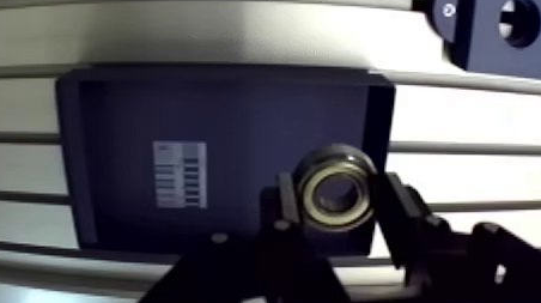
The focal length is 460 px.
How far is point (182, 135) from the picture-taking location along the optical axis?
301mm

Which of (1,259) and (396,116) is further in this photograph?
(1,259)

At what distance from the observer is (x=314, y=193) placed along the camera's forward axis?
0.175m

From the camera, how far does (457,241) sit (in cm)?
12.7

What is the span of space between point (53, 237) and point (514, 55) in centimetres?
36.8

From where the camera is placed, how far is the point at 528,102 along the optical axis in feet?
1.015

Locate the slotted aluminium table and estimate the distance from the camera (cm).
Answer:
[231, 30], 28.2 cm

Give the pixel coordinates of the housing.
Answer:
(480,28)

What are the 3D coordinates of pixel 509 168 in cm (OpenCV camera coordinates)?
(19.0, 1.4, 33.1)

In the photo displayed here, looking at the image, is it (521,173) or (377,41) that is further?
(521,173)

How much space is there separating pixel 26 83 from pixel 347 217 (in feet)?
0.787

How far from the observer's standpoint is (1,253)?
13.53 inches

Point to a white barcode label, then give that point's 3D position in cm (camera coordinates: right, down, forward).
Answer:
(180, 174), at (-6.2, 1.6, 31.2)

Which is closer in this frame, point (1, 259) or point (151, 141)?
point (151, 141)

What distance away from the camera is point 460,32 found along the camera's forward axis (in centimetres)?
27.3

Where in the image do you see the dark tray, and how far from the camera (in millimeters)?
(267, 120), 300 millimeters

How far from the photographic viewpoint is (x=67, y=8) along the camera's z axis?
0.884 ft

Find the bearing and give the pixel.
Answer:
(336,189)

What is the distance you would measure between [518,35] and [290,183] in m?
0.219

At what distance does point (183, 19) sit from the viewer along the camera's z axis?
27.8cm

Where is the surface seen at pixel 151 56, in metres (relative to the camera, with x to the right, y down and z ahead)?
(-0.077, -0.061, 0.286)

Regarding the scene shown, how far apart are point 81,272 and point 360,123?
0.829 ft
